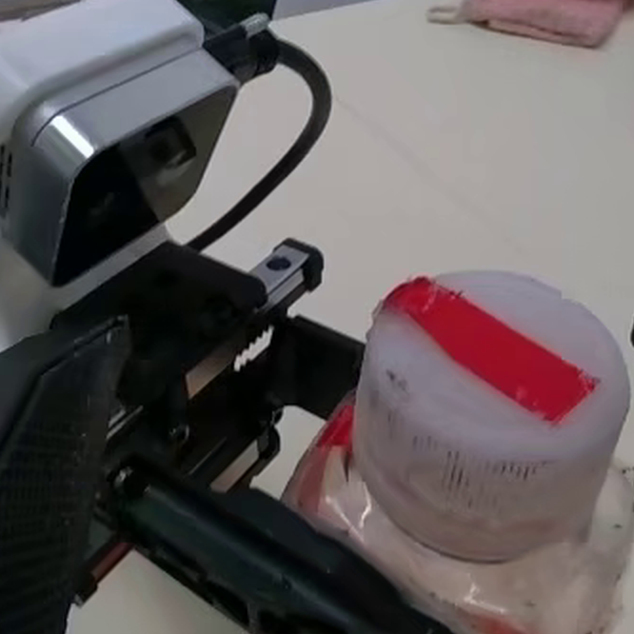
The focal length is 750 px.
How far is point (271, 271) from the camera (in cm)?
18.7
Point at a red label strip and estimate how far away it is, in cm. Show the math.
Location: (511, 362)
Edges: (394, 290), (578, 405)
Span in pixels = sqrt((578 - 394)^2 + (405 - 290)^2) = 217 px
Real span ≈ 3.1 cm
Depth = focal length * real span / span in pixels = 750 * 3.1 / 217 = 10.7 cm
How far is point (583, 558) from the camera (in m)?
0.118
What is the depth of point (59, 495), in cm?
7.7
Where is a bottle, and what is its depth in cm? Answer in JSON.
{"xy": [467, 469], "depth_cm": 10.0}
